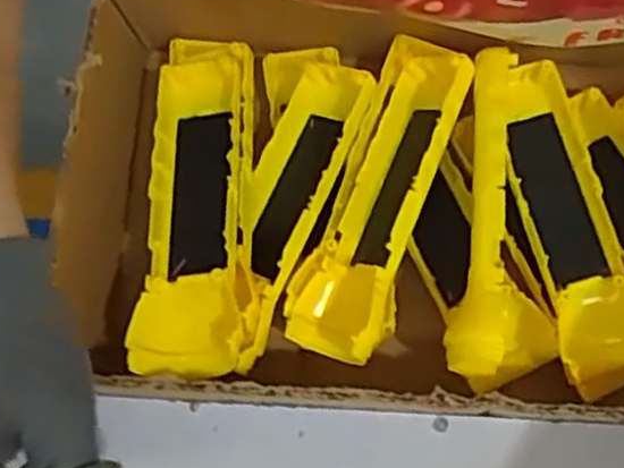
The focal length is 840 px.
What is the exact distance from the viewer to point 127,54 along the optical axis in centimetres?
47.2

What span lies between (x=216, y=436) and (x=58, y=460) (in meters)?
0.116

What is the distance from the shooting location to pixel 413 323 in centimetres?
44.0

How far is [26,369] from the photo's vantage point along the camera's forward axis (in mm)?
308

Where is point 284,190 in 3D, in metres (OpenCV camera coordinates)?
(-0.014, -0.023, 0.446)

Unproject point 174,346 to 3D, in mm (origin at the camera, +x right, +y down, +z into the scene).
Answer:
(-63, 51, 393)

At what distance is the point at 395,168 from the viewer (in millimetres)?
442

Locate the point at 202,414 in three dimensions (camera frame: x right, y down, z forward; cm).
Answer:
(-5.2, 8.6, 40.9)

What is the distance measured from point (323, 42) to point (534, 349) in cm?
20.1

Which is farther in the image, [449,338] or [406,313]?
[406,313]

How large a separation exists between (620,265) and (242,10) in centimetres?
23.6

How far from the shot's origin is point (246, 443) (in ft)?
1.323

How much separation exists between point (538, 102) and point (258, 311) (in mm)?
188

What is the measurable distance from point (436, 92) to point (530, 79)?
0.051 meters

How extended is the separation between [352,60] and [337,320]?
156 millimetres

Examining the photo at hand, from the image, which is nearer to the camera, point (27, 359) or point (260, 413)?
point (27, 359)

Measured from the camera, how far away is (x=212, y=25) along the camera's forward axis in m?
0.455

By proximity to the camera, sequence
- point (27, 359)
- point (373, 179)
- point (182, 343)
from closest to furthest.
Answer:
1. point (27, 359)
2. point (182, 343)
3. point (373, 179)

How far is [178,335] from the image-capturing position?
39.6cm

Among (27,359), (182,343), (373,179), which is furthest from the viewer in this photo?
(373,179)

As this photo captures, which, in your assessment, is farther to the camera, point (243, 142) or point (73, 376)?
point (243, 142)

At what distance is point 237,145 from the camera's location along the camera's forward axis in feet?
1.407

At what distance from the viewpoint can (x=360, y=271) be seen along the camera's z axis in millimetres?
424
